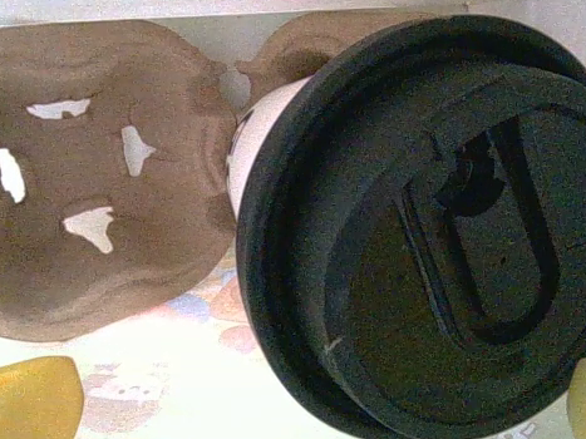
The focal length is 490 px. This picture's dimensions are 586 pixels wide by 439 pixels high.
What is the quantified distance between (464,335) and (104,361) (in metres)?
0.13

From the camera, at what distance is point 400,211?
0.255 feet

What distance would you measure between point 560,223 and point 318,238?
0.153 feet

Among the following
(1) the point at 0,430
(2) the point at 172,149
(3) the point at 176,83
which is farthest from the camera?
(2) the point at 172,149

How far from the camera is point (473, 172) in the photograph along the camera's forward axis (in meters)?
0.08

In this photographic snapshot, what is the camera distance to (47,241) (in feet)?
0.66

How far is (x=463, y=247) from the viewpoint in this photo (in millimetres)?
84

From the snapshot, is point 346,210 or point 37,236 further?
point 37,236

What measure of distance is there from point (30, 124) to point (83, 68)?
4.4 centimetres

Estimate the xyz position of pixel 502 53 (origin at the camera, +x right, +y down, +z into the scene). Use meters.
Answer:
(0.040, -0.032, 0.091)

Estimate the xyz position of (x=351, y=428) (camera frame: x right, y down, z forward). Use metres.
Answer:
(0.012, 0.042, 0.101)

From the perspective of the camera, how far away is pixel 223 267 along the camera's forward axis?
22.6 centimetres

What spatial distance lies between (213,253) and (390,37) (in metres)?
0.14

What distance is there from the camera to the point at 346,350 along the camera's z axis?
8.3cm

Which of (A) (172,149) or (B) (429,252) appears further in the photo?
(A) (172,149)

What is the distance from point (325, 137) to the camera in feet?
0.28

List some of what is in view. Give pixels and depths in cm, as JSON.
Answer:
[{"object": "pulp carrier", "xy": [84, 169], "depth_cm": 20.8}]

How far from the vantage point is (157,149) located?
214 mm
